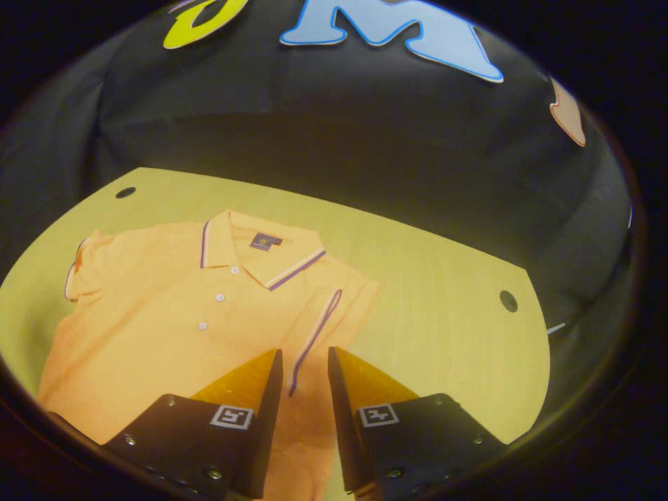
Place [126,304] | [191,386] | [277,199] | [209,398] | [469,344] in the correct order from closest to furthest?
[209,398], [191,386], [126,304], [469,344], [277,199]

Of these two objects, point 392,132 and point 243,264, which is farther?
point 392,132

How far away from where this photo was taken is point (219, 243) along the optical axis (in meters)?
0.28

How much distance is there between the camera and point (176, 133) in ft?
1.24

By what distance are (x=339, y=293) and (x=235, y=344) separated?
137mm

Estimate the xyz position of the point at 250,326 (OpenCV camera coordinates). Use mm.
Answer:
(-84, 90, 208)

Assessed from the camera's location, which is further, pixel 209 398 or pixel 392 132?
pixel 392 132

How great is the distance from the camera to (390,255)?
369 millimetres

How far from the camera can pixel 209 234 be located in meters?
0.29

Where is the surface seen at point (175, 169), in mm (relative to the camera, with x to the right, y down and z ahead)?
(-420, -259, 460)

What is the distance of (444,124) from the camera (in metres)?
0.29

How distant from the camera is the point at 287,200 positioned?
438 mm

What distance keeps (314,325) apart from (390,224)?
303mm

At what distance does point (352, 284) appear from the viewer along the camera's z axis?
28.5 cm

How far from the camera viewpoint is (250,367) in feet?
0.36

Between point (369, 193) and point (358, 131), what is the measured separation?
0.14m

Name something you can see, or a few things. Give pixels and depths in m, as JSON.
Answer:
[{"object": "pale wooden tabletop", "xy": [435, 306], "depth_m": 0.297}, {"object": "polo shirt", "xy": [171, 327], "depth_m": 0.172}]

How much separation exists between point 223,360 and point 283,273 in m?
0.14
